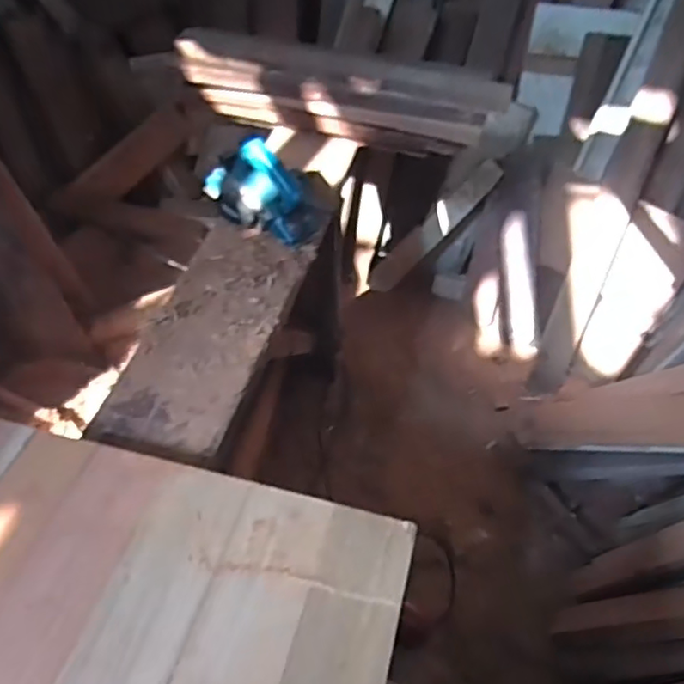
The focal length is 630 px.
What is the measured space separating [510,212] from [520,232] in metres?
0.07

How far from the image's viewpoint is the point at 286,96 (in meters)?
1.34

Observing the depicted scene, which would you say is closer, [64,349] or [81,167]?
[64,349]

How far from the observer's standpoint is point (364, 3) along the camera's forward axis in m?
1.90

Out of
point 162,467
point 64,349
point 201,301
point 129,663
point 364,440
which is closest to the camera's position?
point 129,663

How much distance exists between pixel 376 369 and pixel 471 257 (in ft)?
1.68

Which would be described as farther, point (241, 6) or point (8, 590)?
point (241, 6)

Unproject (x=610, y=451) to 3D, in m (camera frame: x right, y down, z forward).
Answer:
(0.660, 0.269, 1.542)

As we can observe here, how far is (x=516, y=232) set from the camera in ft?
6.46

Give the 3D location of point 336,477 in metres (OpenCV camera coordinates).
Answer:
(-0.015, 0.366, 1.697)

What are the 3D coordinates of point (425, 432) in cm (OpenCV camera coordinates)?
(25.5, 27.6, 191.0)

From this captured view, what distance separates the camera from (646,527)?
1525 mm

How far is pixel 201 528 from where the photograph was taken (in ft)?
2.51

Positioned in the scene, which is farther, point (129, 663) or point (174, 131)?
point (174, 131)

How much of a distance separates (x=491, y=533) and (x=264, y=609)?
1.02 metres

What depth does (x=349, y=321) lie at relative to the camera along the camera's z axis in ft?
6.49

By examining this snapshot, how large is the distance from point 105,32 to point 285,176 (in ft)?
4.21

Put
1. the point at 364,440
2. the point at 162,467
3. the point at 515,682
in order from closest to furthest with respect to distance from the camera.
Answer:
the point at 162,467, the point at 515,682, the point at 364,440

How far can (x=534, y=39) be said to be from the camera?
1868mm

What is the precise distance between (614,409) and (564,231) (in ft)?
1.97

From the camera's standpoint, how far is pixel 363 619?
0.70 metres

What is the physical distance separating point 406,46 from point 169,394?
58.27 inches

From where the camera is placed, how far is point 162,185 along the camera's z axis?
2.20 meters
